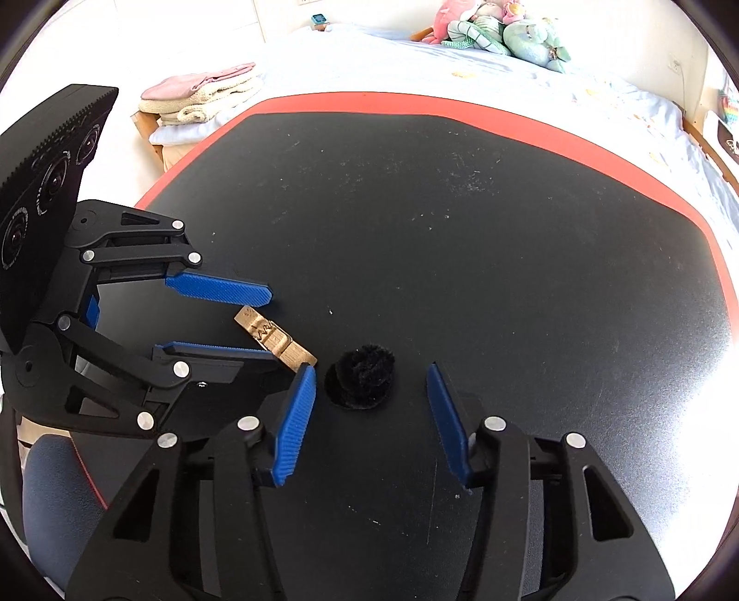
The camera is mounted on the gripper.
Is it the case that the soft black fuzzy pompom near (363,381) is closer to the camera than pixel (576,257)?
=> Yes
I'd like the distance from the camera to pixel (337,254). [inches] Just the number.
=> 6.7
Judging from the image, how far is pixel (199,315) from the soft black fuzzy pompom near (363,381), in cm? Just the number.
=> 12.0
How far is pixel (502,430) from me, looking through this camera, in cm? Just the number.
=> 7.0
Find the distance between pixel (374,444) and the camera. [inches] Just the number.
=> 4.5
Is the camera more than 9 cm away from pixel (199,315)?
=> Yes
